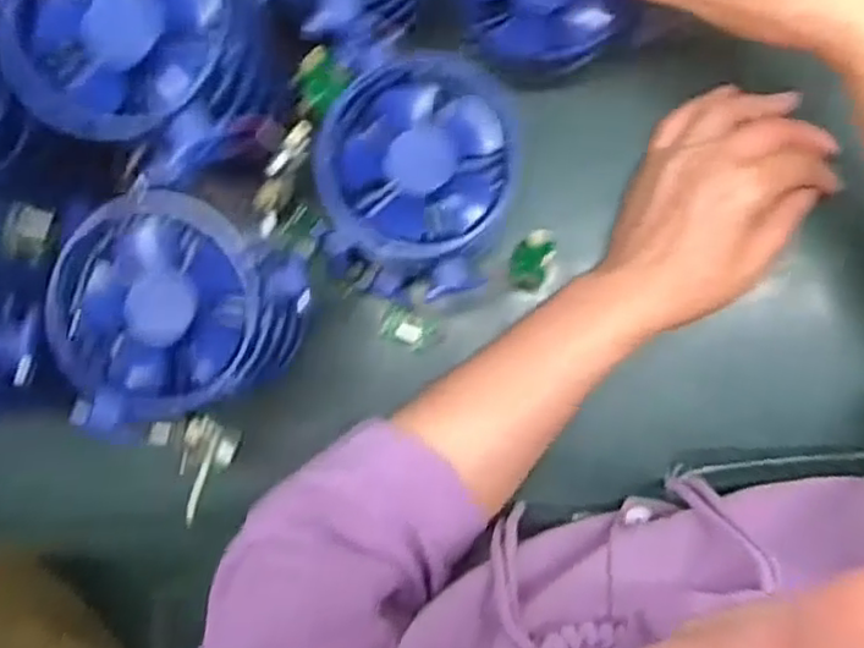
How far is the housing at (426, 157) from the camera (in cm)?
38.9
